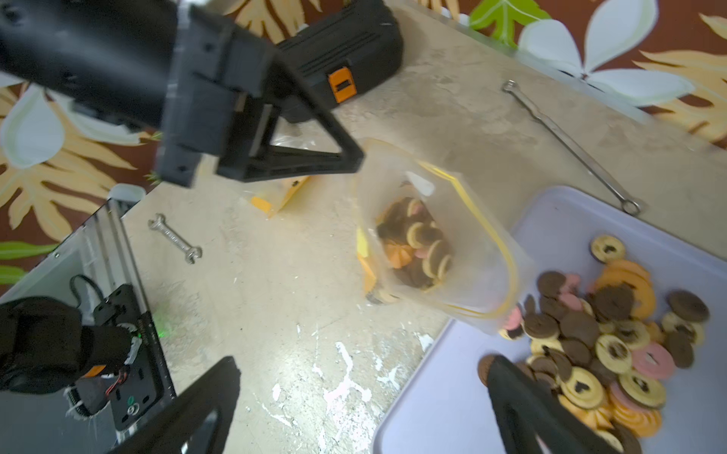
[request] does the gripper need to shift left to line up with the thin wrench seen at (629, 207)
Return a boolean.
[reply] false
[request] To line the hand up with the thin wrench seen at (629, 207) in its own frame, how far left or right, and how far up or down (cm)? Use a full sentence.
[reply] Aligning the claw with the thin wrench seen at (629, 207) in the tool frame takes 30.8cm right and 2.5cm down.
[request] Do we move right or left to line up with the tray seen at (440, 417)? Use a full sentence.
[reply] The tray seen at (440, 417) lies to the gripper's right.
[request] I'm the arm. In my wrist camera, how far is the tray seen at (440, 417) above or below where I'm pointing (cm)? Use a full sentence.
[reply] In the gripper frame, the vertical correction needed to align with the tray seen at (440, 417) is 20.7cm down.
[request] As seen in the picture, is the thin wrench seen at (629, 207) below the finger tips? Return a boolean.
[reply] False.
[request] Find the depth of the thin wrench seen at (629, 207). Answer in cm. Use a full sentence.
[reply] The thin wrench seen at (629, 207) lies at roughly 29.4cm from the camera.
